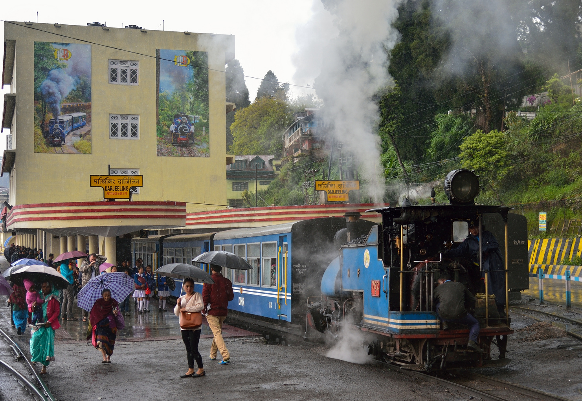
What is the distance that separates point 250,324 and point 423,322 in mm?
8948

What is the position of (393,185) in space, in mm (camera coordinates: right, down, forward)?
(6799, -986, 39680)

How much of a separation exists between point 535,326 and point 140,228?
15.2m

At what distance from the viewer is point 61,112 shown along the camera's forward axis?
105ft

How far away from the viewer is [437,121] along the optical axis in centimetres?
3989

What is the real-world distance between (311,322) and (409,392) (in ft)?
15.9

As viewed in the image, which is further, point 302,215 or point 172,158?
point 172,158

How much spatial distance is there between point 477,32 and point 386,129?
8551 millimetres

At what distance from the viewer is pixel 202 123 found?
114 feet

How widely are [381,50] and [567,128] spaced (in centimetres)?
1743

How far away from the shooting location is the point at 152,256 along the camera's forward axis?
84.5 ft

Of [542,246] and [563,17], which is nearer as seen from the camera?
[542,246]

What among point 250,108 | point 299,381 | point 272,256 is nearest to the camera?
point 299,381

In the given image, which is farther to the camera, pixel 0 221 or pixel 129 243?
pixel 0 221

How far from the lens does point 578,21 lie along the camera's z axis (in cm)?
3211

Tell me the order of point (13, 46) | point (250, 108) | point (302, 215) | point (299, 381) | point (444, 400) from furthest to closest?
point (250, 108)
point (13, 46)
point (302, 215)
point (299, 381)
point (444, 400)

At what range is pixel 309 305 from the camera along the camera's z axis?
12703mm

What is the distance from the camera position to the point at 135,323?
16.5 metres

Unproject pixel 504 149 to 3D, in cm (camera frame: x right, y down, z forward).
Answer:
(1175, -283, 3308)

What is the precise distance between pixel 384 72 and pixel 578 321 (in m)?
9.94

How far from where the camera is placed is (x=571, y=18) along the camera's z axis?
31.7 meters

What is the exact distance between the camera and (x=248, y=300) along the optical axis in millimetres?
15479

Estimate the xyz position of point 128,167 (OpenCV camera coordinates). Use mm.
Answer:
(-9020, -1857, 33415)
